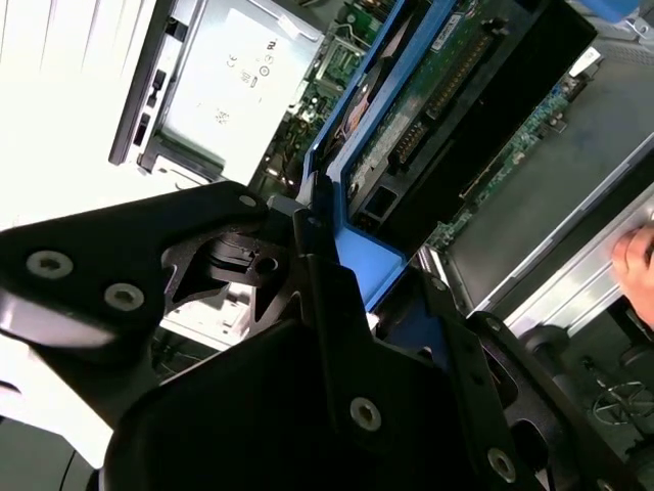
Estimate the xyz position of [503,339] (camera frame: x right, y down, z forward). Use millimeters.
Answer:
(51, 27, 115)

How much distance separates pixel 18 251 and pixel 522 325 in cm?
64.5

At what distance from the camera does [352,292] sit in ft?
0.305

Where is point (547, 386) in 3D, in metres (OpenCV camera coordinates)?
(0.058, 0.037, 0.104)

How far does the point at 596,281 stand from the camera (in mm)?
554

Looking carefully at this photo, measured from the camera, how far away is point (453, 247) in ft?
1.638

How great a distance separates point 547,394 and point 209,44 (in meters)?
0.275

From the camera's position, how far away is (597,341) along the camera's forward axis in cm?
175.9

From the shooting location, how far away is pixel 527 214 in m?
0.381

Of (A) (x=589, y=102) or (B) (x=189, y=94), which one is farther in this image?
(A) (x=589, y=102)

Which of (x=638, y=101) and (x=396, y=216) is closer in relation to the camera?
(x=396, y=216)

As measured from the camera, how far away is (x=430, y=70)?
12.5cm

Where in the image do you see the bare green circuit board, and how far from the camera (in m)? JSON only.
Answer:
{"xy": [450, 71], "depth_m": 0.115}

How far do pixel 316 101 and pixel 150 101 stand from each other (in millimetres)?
187

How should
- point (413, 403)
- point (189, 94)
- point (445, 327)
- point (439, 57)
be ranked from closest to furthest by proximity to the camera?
point (413, 403) < point (445, 327) < point (439, 57) < point (189, 94)

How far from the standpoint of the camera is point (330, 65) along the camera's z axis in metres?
0.404

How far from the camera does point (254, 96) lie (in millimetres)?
288
